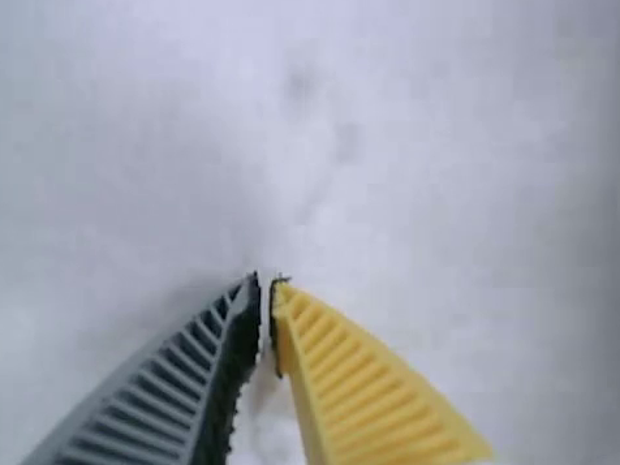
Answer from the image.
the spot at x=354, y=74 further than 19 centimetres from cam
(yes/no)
no

